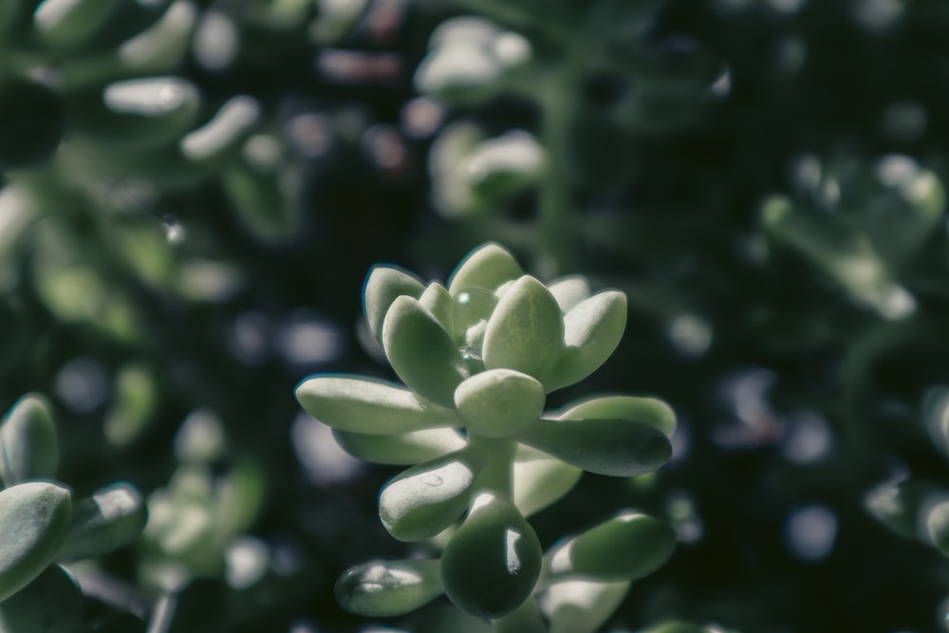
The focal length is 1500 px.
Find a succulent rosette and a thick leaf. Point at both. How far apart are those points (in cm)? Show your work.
Succulent rosette: at (493, 437), depth ≈ 16.8 cm
Thick leaf: at (370, 406), depth ≈ 16.7 cm
Difference across the image ≈ 1.4 cm
Depth difference = 16.8 − 16.7 = 0.1 cm
Total distance = √(difference across the image² + depth difference²) = √(1.4² + 0.1²) = 1.4 cm
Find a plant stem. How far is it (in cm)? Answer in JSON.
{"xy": [494, 464], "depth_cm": 17.3}
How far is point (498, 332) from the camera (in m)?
0.163
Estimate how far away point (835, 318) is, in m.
0.226
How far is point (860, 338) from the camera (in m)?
0.222
